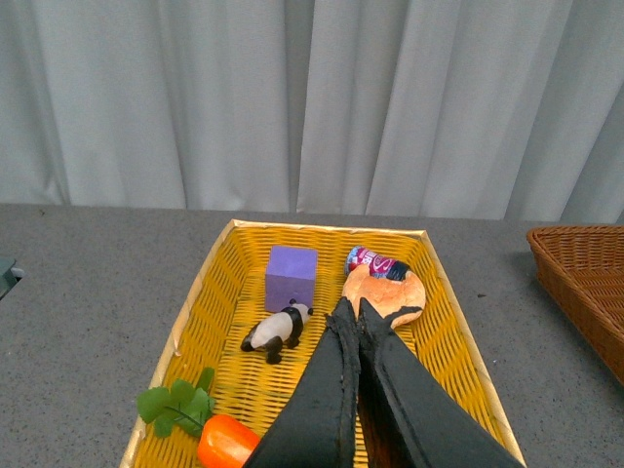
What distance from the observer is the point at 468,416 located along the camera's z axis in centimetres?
6.3

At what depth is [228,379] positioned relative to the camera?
1.305 ft

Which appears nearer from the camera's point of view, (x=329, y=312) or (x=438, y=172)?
(x=329, y=312)

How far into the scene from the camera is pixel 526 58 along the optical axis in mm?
572

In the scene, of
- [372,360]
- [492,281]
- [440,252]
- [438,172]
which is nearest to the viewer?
[372,360]

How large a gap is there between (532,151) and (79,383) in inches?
29.37

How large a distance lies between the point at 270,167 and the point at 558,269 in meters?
0.444

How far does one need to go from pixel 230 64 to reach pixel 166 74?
10.0 centimetres

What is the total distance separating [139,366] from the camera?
16.38 inches

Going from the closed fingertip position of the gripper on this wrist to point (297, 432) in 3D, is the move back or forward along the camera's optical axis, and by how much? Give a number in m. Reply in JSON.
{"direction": "back", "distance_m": 0.043}

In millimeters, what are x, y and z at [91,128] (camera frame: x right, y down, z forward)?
(-351, -178, 615)

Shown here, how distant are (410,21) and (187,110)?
0.356m

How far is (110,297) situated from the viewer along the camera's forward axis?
50.1 cm

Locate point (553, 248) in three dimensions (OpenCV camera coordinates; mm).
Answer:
(360, 12, 574)

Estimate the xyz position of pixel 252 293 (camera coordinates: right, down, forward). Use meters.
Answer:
(-0.077, 0.071, 0.509)

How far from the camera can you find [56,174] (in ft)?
2.194

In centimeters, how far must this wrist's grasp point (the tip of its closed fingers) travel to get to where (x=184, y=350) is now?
30.2

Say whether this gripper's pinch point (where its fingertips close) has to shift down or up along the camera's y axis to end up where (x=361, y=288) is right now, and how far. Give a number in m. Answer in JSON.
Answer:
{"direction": "down", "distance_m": 0.038}

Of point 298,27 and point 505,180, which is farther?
point 505,180

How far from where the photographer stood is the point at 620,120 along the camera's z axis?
0.634 m

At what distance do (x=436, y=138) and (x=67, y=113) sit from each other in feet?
1.937

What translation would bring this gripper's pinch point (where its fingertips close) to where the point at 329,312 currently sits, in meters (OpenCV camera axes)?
(0.012, 0.073, 0.386)

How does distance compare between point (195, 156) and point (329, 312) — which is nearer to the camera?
point (329, 312)

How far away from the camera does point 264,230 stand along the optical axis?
553 millimetres

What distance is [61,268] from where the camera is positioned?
0.546 m

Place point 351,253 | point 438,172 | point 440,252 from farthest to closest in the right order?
point 438,172 → point 440,252 → point 351,253

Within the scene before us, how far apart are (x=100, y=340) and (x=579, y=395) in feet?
1.746
